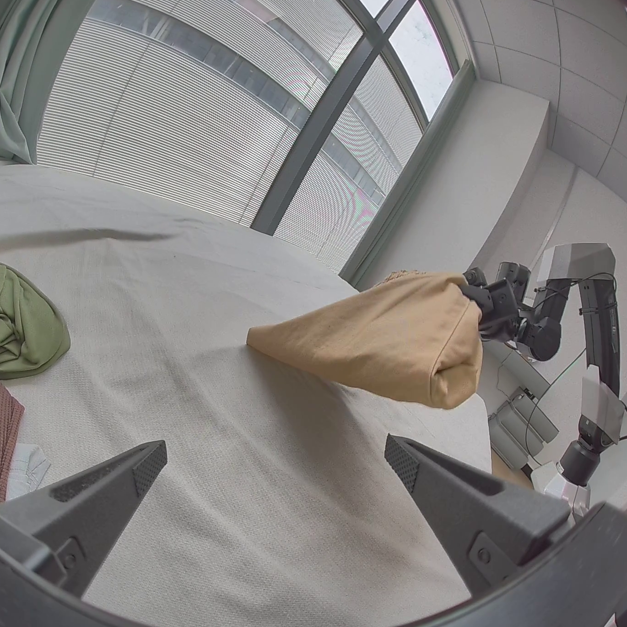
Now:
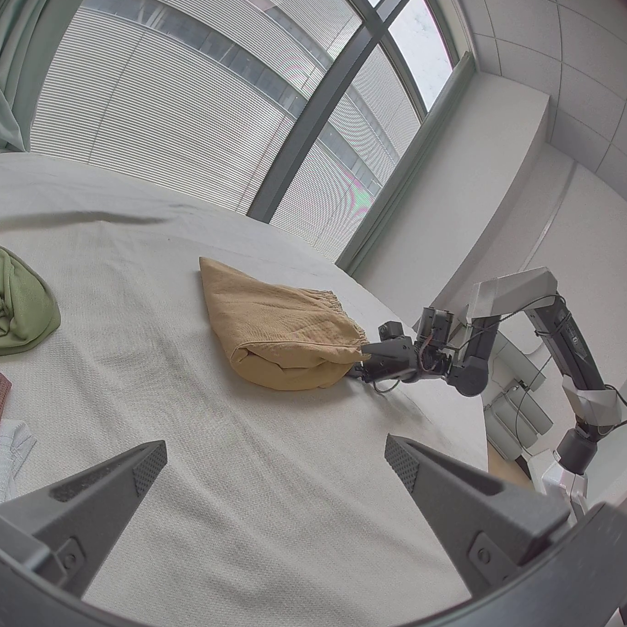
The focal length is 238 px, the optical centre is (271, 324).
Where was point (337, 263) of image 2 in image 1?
[341, 275]
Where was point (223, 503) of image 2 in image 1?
[230, 522]
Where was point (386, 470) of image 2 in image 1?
[388, 487]
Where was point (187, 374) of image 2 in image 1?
[195, 396]
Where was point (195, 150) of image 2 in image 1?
[200, 163]
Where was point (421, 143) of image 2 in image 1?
[423, 152]
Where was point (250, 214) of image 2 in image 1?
[254, 225]
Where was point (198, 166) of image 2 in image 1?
[203, 179]
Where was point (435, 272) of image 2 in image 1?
hidden
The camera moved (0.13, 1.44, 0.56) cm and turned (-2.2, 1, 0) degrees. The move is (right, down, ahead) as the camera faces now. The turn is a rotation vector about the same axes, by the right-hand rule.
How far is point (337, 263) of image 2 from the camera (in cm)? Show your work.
Match in image 1: (341, 275)
Lens distortion: small
Corrected for the turn = (341, 275) rotated by (2.2, -1, 0) degrees = (337, 266)
Parallax in y = 266 - 263 = 3 px, too small to triangulate
Depth by eye ≈ 202.8 cm
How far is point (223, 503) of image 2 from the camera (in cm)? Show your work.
Match in image 1: (230, 522)
Lens distortion: too large to triangulate
Depth by eye ≈ 14.3 cm
